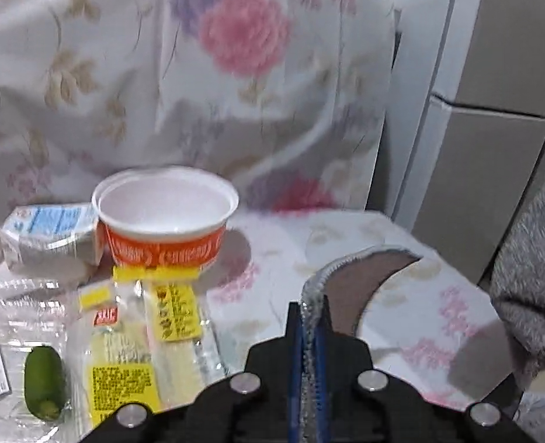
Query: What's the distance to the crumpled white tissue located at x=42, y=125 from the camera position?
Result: Crumpled white tissue not visible
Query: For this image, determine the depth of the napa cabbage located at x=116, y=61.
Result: No napa cabbage in this image
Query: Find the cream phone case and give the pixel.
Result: No cream phone case in this image
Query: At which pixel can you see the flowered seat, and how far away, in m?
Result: x=294, y=252, 0.415 m
